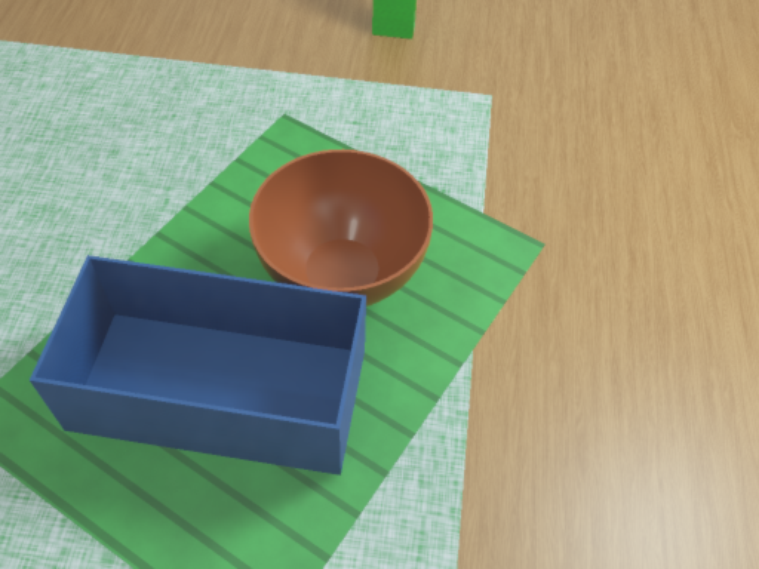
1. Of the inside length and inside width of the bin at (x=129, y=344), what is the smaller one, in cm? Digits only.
12.0
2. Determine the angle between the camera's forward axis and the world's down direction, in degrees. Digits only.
35
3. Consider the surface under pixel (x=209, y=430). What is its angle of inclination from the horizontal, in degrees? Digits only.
90
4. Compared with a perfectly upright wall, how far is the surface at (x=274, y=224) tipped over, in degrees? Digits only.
29
